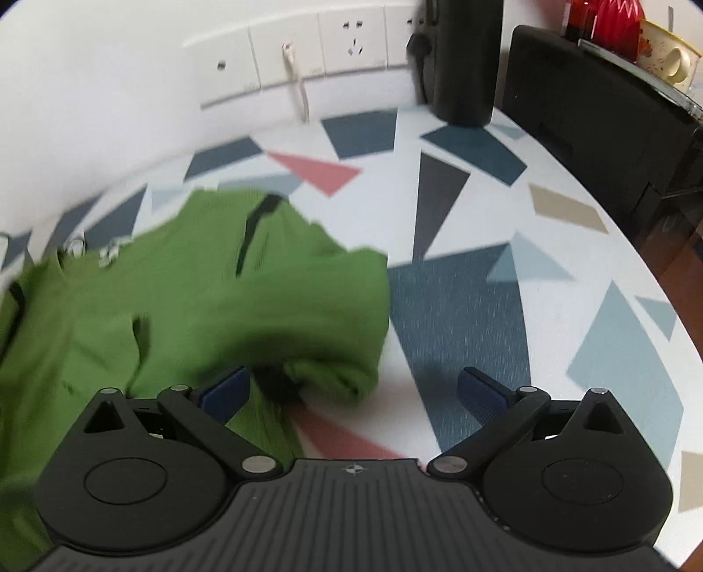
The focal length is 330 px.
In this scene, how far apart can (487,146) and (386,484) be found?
1.238 feet

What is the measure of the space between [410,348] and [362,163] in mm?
209

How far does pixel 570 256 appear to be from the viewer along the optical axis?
233 mm

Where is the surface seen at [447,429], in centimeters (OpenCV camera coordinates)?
(5.3, 7.7, 17.0)

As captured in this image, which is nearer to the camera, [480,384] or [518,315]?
[480,384]

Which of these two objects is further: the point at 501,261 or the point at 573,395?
the point at 501,261

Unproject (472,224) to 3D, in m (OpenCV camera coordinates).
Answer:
(0.100, -0.059, 0.259)

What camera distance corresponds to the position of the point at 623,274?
0.218 metres

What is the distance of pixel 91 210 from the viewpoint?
0.347 metres

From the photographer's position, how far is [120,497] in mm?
38

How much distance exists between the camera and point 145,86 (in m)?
0.292

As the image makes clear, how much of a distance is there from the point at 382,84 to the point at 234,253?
0.315 meters

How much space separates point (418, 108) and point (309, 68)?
6.26 inches

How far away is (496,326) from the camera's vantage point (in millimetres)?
205

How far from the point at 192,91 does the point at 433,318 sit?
39.3 cm

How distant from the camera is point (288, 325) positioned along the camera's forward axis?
6.83 inches

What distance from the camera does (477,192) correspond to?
0.932 ft

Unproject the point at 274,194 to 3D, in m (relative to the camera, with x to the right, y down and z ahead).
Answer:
(-0.073, -0.092, 0.285)

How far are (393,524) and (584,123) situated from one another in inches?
16.28

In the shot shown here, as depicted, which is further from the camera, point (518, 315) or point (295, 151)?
point (295, 151)

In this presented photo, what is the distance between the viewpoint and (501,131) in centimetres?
35.4

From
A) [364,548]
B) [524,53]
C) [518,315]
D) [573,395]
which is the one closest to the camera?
[364,548]

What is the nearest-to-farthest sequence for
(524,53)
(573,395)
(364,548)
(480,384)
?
(364,548) < (480,384) < (573,395) < (524,53)
